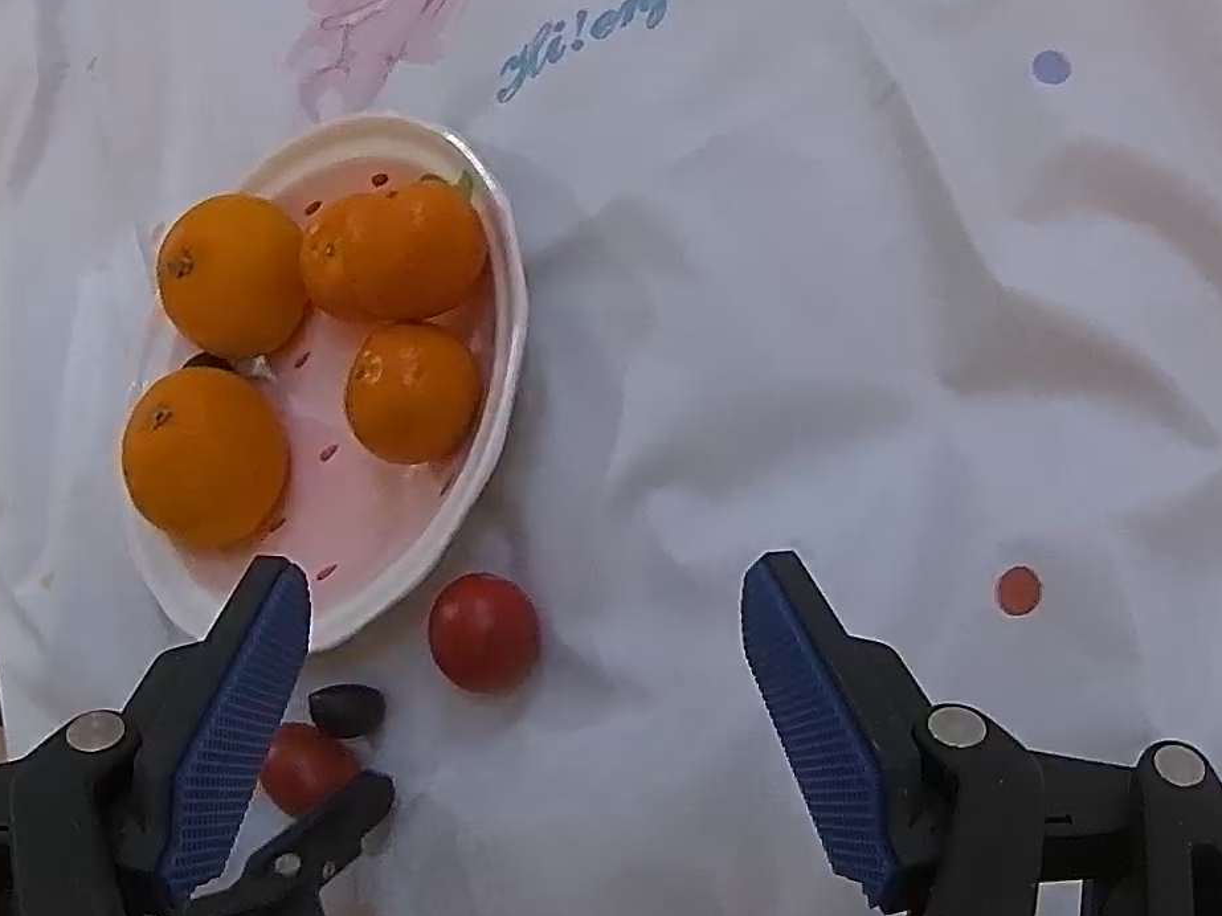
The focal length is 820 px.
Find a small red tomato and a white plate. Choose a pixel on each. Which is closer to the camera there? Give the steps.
Small red tomato: at (479, 629), depth ≈ 20.7 cm
White plate: at (362, 522), depth ≈ 26.3 cm
Comparison: 20.7 < 26.3
Closer to the camera: small red tomato
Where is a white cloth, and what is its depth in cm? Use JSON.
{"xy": [1156, 319], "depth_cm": 14.5}
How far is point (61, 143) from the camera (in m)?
0.437
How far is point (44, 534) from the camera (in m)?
0.330
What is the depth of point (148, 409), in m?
0.263
